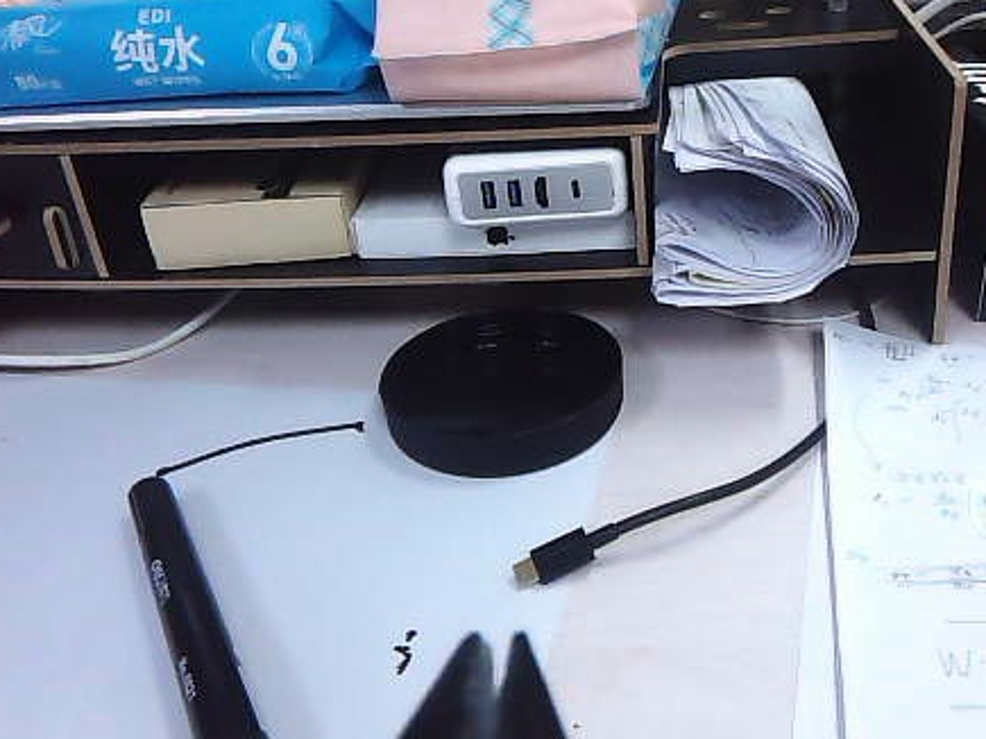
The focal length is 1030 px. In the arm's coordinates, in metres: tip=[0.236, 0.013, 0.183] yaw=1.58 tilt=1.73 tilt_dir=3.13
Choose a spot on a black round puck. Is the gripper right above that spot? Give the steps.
Black round puck: pixel (497, 388)
Where the gripper would land: below the image
Error right in the image ≈ -0.047 m
Error up in the image ≈ 0.291 m
Image right, in the arm's axes = (cos(yaw), sin(yaw)) = (cos(1.58), sin(1.58)) = (-0.009, 1.000)
Image up, in the arm's axes = (-sin(yaw), cos(yaw)) = (-1.000, -0.009)
Move = error right × image right + error up × image up = -0.047 × (-0.009, 1.000) + 0.291 × (-1.000, -0.009) = (-0.291, -0.050) m
Goal = tip + move = (0.236, 0.013) + (-0.291, -0.050) = (-0.055, -0.037) m
Distance to move = √((-0.291)² + (-0.050)²) = 0.295 m
Lined up (within 0.02 m)? 0.295 ≥ 0.02, so no
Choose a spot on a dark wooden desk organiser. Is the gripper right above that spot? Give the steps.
Dark wooden desk organiser: pixel (930, 139)
Where the gripper would land: below the image
Error right in the image ≈ 0.141 m
Error up in the image ≈ 0.355 m
Image right, in the arm's axes = (cos(yaw), sin(yaw)) = (cos(1.58), sin(1.58)) = (-0.009, 1.000)
Image up, in the arm's axes = (-sin(yaw), cos(yaw)) = (-1.000, -0.009)
Move = error right × image right + error up × image up = 0.141 × (-0.009, 1.000) + 0.355 × (-1.000, -0.009) = (-0.356, 0.138) m
Goal = tip + move = (0.236, 0.013) + (-0.356, 0.138) = (-0.120, 0.151) m
Distance to move = √((-0.356)² + 0.138²) = 0.382 m
Lined up (within 0.02 m)? 0.382 ≥ 0.02, so no
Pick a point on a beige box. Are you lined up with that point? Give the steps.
Beige box: pixel (248, 216)
Where the gripper would land: below the image
Error right in the image ≈ -0.157 m
Error up in the image ≈ 0.347 m
Image right, in the arm's axes = (cos(yaw), sin(yaw)) = (cos(1.58), sin(1.58)) = (-0.009, 1.000)
Image up, in the arm's axes = (-sin(yaw), cos(yaw)) = (-1.000, -0.009)
Move = error right × image right + error up × image up = -0.157 × (-0.009, 1.000) + 0.347 × (-1.000, -0.009) = (-0.346, -0.160) m
Goal = tip + move = (0.236, 0.013) + (-0.346, -0.160) = (-0.110, -0.147) m
Distance to move = √((-0.346)² + (-0.160)²) = 0.381 m
Lined up (within 0.02 m)? 0.381 ≥ 0.02, so no
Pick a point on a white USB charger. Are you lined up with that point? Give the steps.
White USB charger: pixel (538, 187)
Where the gripper would land: below the image
Error right in the image ≈ -0.027 m
Error up in the image ≈ 0.333 m
Image right, in the arm's axes = (cos(yaw), sin(yaw)) = (cos(1.58), sin(1.58)) = (-0.009, 1.000)
Image up, in the arm's axes = (-sin(yaw), cos(yaw)) = (-1.000, -0.009)
Move = error right × image right + error up × image up = -0.027 × (-0.009, 1.000) + 0.333 × (-1.000, -0.009) = (-0.333, -0.030) m
Goal = tip + move = (0.236, 0.013) + (-0.333, -0.030) = (-0.097, -0.017) m
Distance to move = √((-0.333)² + (-0.030)²) = 0.334 m
Lined up (within 0.02 m)? 0.334 ≥ 0.02, so no
